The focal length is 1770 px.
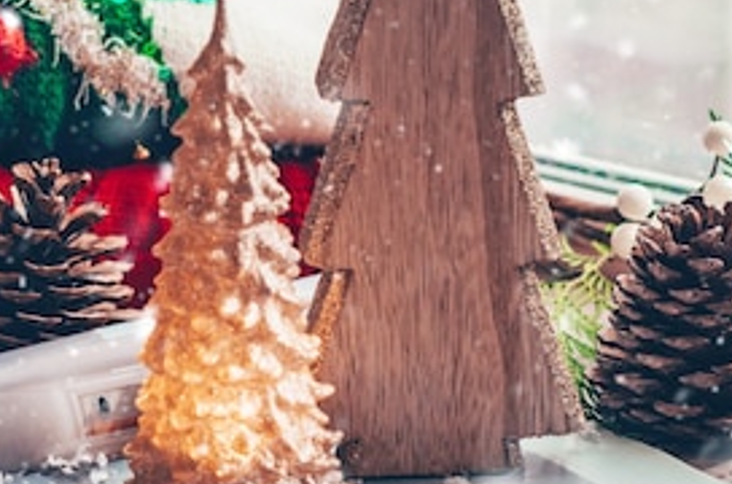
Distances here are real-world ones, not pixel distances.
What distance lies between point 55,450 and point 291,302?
155 millimetres

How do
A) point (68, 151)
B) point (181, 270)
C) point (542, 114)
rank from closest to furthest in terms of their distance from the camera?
point (181, 270) < point (68, 151) < point (542, 114)

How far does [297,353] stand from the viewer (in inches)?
30.0

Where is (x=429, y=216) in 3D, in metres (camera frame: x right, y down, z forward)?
(0.03, -0.01, 0.80)

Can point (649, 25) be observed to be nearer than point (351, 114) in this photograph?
No

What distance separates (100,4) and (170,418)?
340 mm

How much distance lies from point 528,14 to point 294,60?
29 cm

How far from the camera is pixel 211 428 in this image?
29.5 inches

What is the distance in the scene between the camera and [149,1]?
1.02 meters

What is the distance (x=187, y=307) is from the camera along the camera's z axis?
75cm

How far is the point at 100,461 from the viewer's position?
84 cm

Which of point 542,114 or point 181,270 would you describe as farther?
point 542,114

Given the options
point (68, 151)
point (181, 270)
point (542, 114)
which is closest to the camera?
point (181, 270)

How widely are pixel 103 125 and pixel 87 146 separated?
17 mm

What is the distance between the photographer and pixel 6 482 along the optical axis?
82 cm

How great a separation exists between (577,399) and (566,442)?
0.19 ft

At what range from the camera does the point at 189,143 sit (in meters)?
0.75

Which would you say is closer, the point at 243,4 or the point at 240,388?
the point at 240,388

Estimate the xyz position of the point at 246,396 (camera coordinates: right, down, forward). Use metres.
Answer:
(-0.05, 0.07, 0.75)

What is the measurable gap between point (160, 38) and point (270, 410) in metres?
0.34

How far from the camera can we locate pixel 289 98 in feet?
3.42

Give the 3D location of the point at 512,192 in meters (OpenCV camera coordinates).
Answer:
(0.07, -0.02, 0.80)

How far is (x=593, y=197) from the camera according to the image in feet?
3.76
